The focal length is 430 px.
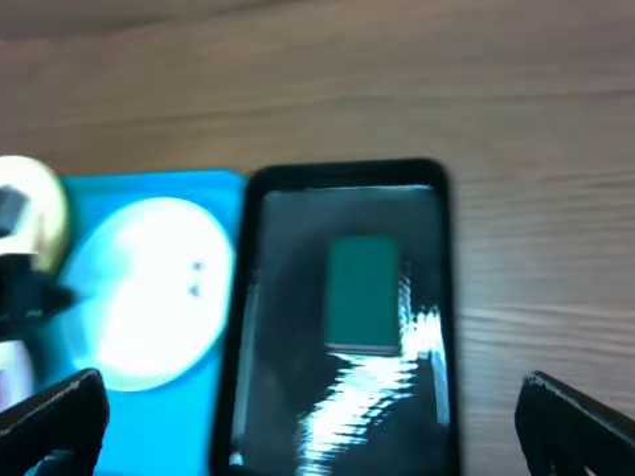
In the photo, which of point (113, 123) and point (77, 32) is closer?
point (113, 123)

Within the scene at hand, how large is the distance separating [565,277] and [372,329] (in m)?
0.164

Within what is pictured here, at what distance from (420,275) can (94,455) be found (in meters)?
0.315

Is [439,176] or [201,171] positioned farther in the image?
[201,171]

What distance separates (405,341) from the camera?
0.357m

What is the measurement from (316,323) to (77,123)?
410 mm

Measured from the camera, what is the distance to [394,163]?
0.376 m

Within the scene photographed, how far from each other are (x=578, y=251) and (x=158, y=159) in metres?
0.432

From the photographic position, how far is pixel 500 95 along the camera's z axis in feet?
1.382

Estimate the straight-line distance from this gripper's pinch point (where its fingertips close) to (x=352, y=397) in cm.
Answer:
27.5

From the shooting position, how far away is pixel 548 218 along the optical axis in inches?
14.54

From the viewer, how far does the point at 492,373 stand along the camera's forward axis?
1.104ft

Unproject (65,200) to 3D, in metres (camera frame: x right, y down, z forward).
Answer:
(-0.275, -0.041, 0.459)

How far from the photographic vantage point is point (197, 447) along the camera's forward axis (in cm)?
36.1

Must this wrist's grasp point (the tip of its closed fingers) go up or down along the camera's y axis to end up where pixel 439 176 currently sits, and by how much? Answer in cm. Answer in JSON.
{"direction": "up", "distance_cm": 8.9}

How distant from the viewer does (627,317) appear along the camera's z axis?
33.0 centimetres

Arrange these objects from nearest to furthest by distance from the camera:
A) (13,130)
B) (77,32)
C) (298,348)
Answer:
(298,348) → (13,130) → (77,32)

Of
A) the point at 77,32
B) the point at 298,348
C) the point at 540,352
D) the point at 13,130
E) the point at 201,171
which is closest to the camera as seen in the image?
the point at 540,352

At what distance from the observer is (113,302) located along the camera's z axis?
1.396 feet

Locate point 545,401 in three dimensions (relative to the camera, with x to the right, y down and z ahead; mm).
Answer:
(45, 32, 85)

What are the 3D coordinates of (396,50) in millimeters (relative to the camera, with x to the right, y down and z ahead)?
(86, -205, 469)

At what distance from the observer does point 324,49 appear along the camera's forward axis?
493 mm

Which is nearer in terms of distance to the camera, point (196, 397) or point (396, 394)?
point (396, 394)

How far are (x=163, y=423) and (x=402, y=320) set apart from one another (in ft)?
0.749

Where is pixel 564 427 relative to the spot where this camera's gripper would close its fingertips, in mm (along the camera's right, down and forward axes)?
(47, 0, -16)

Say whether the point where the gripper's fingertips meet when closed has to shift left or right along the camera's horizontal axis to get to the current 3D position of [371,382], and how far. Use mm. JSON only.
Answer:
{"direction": "right", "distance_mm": 46}

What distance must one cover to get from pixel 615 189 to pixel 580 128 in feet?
0.215
